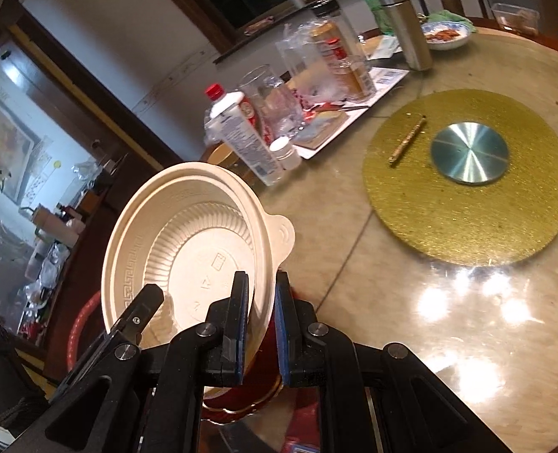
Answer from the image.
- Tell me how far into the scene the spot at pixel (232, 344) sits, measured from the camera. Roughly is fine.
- 7 cm.
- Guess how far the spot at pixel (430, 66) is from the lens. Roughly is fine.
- 40 cm.
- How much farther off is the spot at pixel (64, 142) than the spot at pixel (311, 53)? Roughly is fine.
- 64 cm.
